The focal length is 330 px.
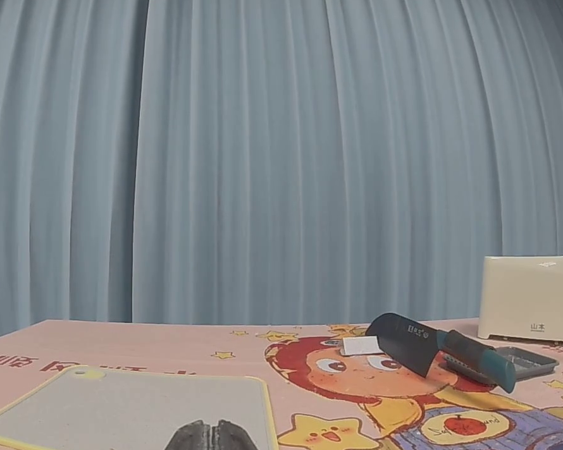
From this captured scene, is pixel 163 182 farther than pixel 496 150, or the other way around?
pixel 496 150

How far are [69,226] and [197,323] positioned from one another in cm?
60.9

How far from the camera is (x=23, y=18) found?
1.118 m

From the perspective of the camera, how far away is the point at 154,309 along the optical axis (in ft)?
3.650

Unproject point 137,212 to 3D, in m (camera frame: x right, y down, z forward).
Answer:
(-0.507, -0.055, 1.105)

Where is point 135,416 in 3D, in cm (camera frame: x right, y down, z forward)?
(-12.4, 17.2, 24.4)

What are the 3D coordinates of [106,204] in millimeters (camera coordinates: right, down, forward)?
(-630, -88, 1096)

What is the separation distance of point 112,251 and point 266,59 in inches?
38.54

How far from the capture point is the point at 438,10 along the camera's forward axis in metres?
1.502

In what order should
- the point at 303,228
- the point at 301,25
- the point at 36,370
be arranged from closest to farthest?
the point at 36,370
the point at 303,228
the point at 301,25

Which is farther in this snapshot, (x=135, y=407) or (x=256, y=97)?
(x=256, y=97)

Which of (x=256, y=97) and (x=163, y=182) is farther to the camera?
(x=256, y=97)

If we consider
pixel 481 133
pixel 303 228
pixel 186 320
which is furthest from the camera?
pixel 481 133

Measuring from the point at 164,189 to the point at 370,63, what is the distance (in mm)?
1027

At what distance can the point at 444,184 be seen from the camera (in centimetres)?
140.9

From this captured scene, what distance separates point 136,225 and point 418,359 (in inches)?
38.99

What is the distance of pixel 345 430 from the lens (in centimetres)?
26.1

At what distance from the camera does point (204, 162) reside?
4.008ft

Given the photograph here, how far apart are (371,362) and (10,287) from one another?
136.4 centimetres

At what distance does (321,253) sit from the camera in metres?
1.259

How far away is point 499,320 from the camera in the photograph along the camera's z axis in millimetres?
572

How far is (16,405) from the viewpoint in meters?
0.216

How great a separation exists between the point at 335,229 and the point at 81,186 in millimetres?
980
